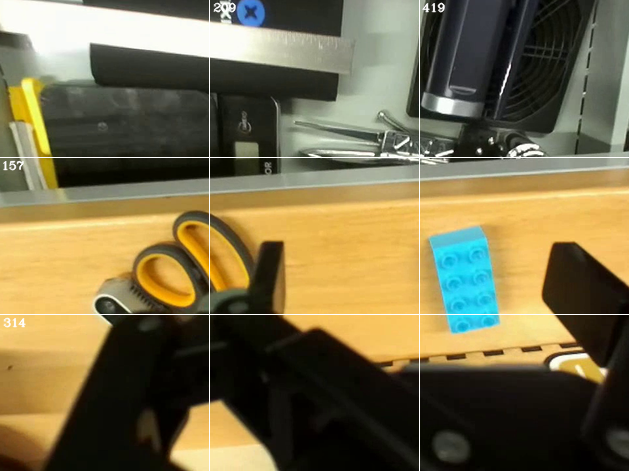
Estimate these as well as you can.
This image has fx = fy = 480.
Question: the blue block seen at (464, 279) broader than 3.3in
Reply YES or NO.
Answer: NO

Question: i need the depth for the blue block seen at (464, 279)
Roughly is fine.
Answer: approximately 12in

